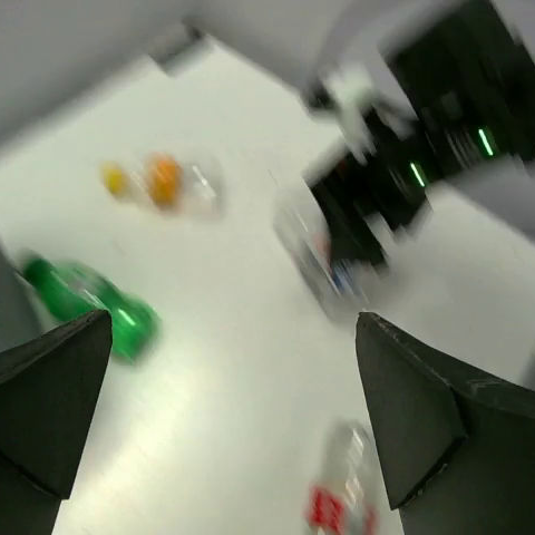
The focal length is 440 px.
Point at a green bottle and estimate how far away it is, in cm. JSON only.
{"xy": [70, 289], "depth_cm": 44.7}
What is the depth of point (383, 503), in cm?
43.5
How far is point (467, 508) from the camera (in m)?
0.07
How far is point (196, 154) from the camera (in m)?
0.62
